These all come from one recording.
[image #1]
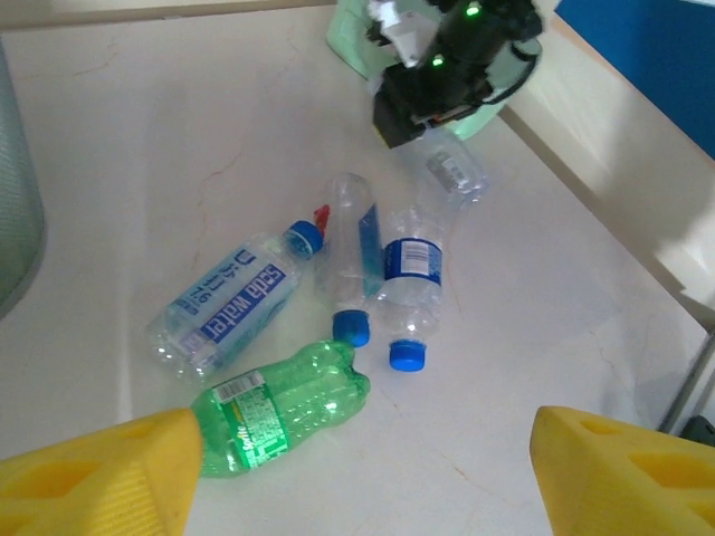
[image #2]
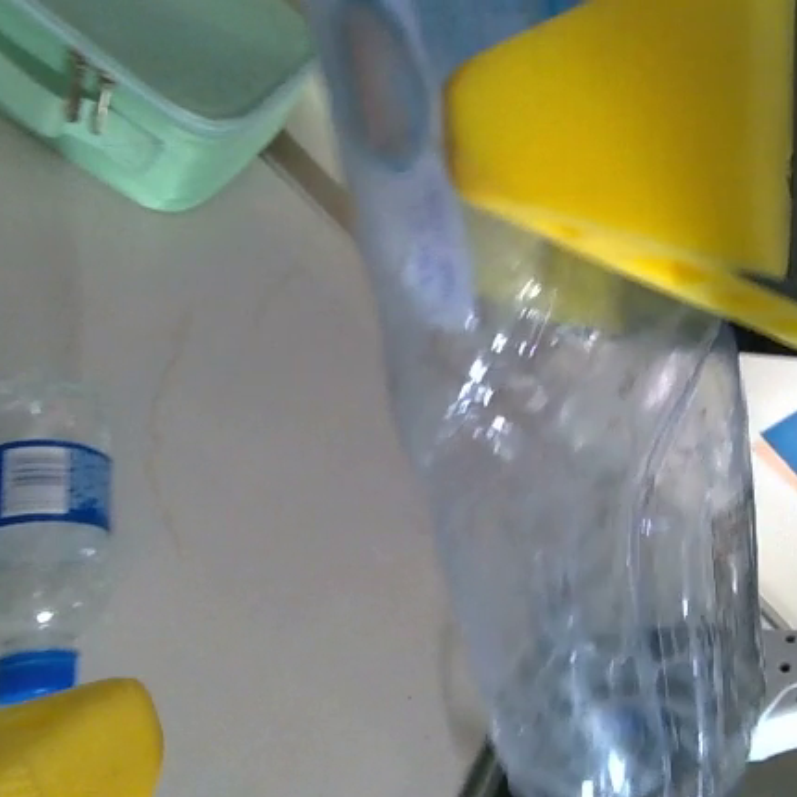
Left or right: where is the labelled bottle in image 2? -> left
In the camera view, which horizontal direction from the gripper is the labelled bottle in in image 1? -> left
